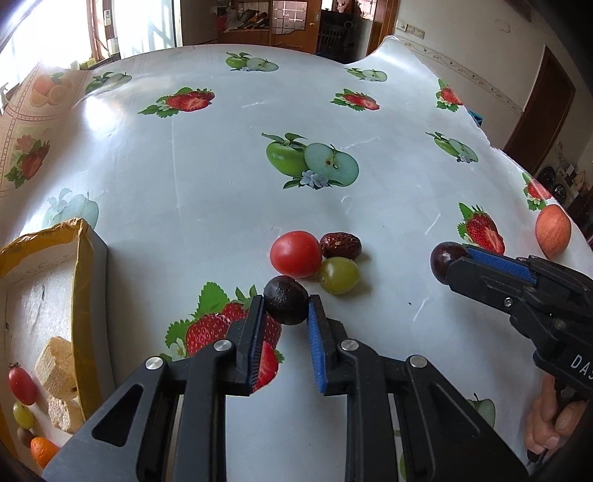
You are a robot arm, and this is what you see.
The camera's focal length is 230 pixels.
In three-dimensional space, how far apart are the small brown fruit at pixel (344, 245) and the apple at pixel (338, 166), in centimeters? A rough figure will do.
Roughly 9 cm.
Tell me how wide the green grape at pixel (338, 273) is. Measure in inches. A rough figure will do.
Roughly 1 in.
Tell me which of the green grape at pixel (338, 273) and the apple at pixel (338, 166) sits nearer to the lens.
The green grape.
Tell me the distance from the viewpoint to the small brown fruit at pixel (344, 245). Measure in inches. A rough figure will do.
Roughly 6 in.
